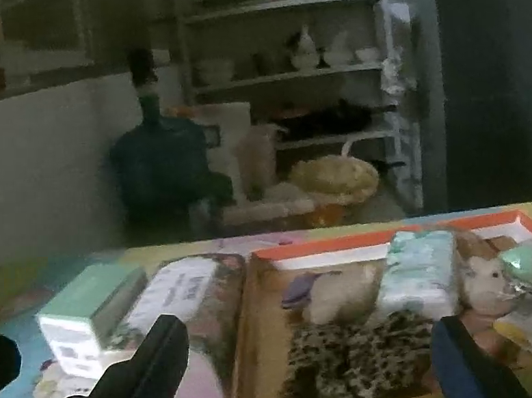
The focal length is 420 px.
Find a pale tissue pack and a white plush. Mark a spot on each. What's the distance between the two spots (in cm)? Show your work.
Pale tissue pack: at (421, 273), depth ≈ 28.0 cm
White plush: at (342, 297), depth ≈ 29.8 cm
Difference in the image plane ≈ 5.6 cm
Depth difference = 29.8 - 28.0 = 1.8 cm
Distance = √(difference in the image plane² + depth difference²) = √(5.6² + 1.8²) = 5.9 cm
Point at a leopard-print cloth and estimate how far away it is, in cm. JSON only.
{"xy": [356, 358], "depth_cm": 26.2}
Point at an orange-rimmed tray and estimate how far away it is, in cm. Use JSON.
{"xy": [322, 252], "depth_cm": 42.6}
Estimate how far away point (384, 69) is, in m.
1.899
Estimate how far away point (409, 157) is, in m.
2.282
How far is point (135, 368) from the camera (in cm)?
8.5
